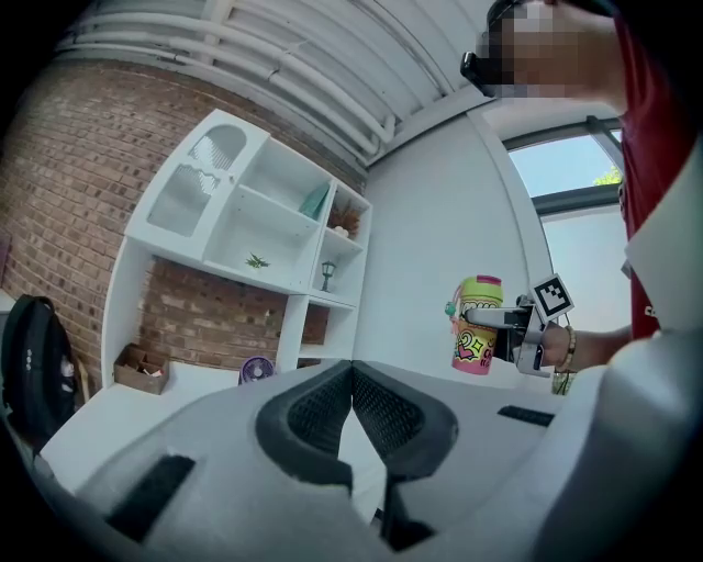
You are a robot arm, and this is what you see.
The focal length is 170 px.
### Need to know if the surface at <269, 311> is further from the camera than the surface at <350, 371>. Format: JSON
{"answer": true}

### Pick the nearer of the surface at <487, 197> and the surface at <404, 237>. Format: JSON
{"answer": "surface at <487, 197>"}

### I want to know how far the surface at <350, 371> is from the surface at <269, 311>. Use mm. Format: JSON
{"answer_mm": 885}

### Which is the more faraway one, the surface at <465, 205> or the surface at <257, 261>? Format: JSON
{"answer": "surface at <465, 205>"}

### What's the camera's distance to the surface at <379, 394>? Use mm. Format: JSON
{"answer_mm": 75}

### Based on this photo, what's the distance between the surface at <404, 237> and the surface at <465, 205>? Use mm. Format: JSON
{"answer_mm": 400}

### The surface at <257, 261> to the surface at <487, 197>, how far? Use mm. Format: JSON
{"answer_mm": 1146}

